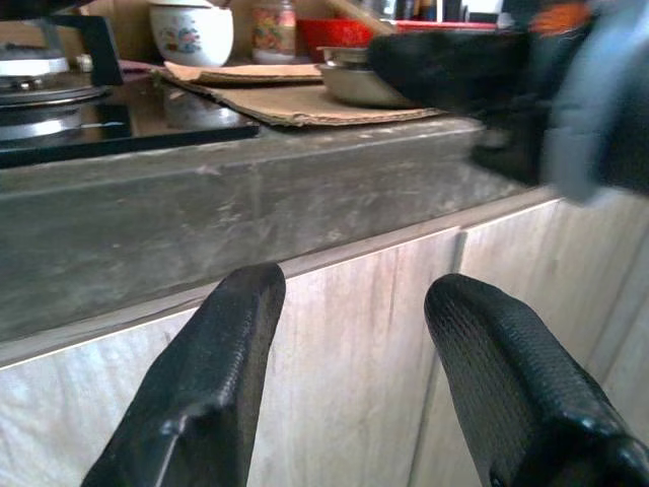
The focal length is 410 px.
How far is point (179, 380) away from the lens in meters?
0.060

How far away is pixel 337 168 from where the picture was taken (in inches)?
10.62

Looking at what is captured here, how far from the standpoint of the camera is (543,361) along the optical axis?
6.3 cm

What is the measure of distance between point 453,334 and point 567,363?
0.028 m

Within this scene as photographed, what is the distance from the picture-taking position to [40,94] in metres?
0.338

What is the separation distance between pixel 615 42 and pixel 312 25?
70.9 centimetres

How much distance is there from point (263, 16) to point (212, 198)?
0.550m

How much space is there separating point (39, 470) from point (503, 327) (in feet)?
0.975

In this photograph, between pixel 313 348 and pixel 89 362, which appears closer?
pixel 89 362

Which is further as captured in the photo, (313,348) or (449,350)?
(313,348)

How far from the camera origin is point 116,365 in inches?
9.64

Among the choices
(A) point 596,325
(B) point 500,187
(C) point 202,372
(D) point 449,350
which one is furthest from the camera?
(A) point 596,325

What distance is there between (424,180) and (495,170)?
18.3 cm

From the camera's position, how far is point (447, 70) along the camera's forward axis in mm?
131

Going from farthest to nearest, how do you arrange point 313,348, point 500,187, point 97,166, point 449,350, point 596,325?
point 596,325 > point 500,187 > point 313,348 > point 97,166 > point 449,350

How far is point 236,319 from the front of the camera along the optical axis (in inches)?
2.81

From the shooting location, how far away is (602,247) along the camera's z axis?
1.920 ft

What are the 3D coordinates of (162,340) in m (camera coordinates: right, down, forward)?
(-0.103, 0.061, 0.255)

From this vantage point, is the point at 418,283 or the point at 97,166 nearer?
the point at 97,166

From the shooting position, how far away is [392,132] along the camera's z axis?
29.8 centimetres

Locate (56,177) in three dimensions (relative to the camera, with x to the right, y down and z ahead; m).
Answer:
(-0.134, -0.032, 0.201)

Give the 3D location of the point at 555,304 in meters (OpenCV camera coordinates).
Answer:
(0.321, 0.088, 0.580)

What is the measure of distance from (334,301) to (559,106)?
236mm
